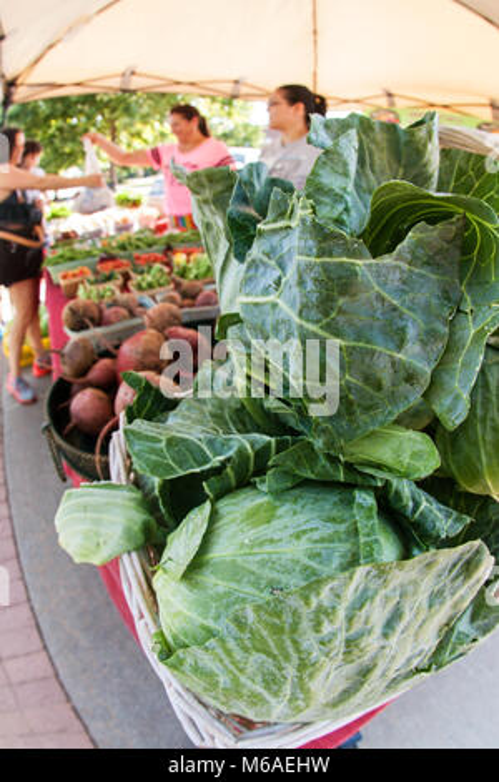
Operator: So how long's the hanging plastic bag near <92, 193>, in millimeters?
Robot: 376 millimeters
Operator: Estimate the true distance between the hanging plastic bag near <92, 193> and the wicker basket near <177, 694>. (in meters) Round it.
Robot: 2.97 meters
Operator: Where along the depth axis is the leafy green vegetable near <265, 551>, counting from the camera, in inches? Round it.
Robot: 21 inches
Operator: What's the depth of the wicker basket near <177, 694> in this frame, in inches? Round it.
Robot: 21 inches
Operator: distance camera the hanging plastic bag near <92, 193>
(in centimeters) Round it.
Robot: 315 centimeters
